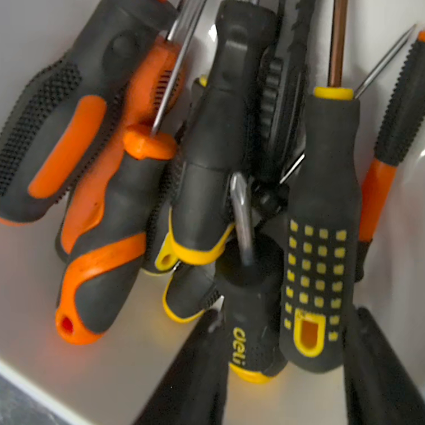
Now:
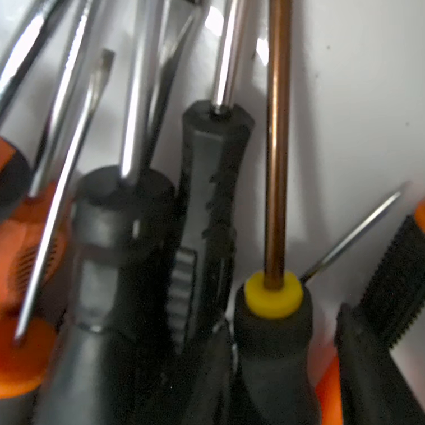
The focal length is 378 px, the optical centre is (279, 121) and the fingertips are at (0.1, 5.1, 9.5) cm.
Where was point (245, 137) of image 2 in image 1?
out of view
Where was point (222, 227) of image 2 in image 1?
[300, 49]
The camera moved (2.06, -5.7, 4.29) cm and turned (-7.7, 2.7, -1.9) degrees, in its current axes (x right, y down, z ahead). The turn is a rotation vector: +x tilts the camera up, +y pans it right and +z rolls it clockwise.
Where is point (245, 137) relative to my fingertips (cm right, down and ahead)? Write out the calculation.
Match in image 1: out of view, so can't triangulate
Depth ≈ 8.4 cm
Right of the camera = (x - centre x) × depth / focal length = (245 - 279) × 8.4 / 378 = -0.8 cm
Down from the camera = (y - centre y) × depth / focal length = (137 - 121) × 8.4 / 378 = 0.4 cm
Offset = (right, down, depth) - fingertips = (-0.8, 0.4, 8.4) - (0.1, 5.1, 9.5) = (-0.9, -4.7, -1.1) cm
Would closing now pinch that exact spot? no
